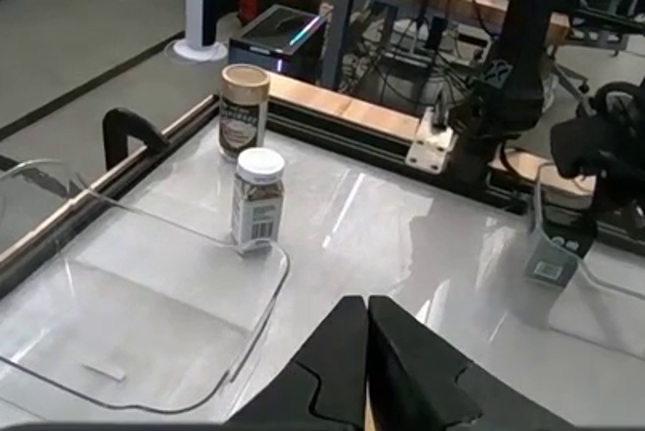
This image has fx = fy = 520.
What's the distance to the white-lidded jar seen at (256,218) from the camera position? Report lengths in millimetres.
The camera is 525 mm from the white-lidded jar seen at (256,218).
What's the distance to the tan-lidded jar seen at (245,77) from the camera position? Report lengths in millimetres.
The camera is 626 mm from the tan-lidded jar seen at (245,77).
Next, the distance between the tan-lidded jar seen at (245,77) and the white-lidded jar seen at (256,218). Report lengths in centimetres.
About 20.2 cm, straight-line.
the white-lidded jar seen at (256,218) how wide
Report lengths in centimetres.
About 4.7 cm.
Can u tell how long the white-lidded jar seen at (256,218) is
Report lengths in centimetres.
It comes to about 10.5 cm.
